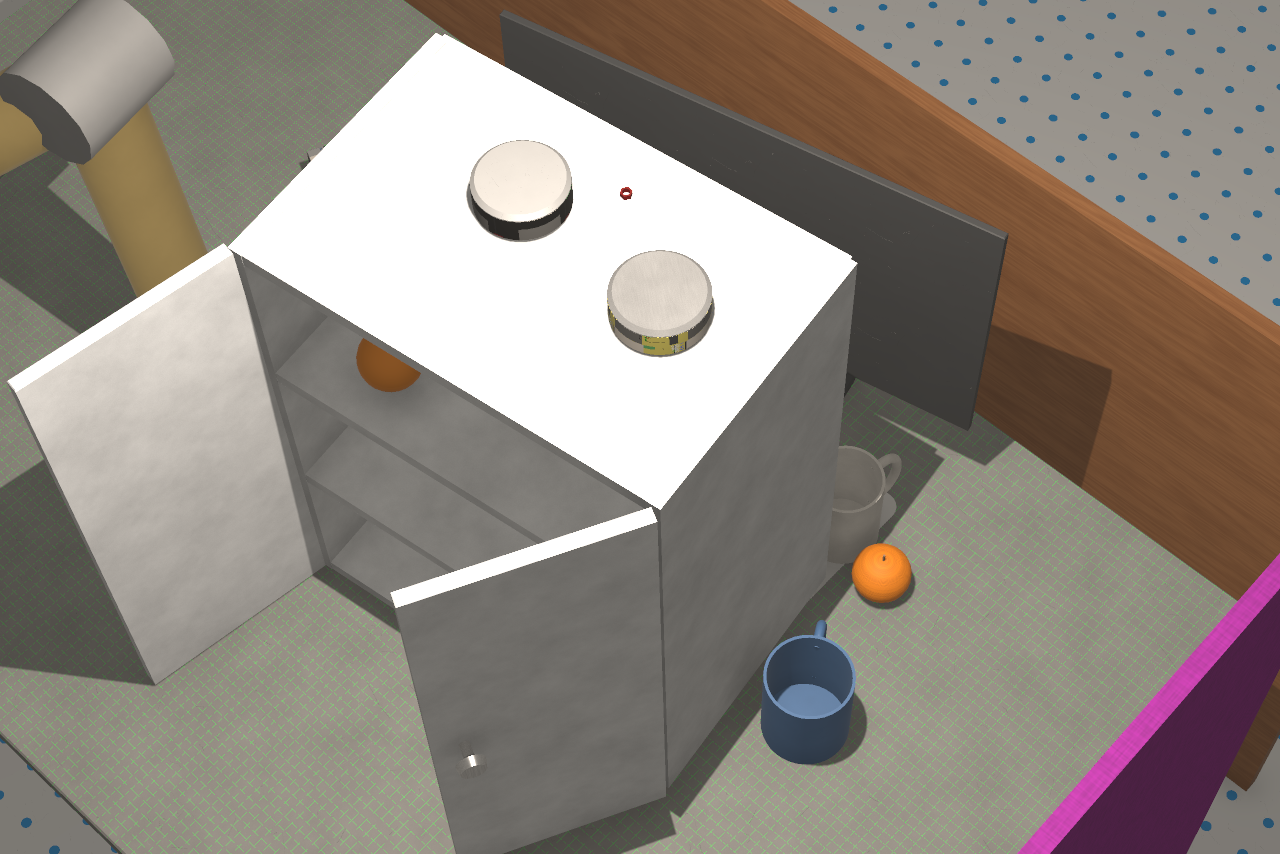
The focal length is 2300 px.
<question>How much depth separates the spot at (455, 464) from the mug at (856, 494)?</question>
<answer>The mug at (856, 494) is more remote from the camera than the spot at (455, 464) by 39cm.</answer>
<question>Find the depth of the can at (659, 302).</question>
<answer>The estimated depth of the can at (659, 302) from the camera is 184cm.</answer>
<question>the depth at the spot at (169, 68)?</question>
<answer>The camera depth at the spot at (169, 68) is 211cm.</answer>
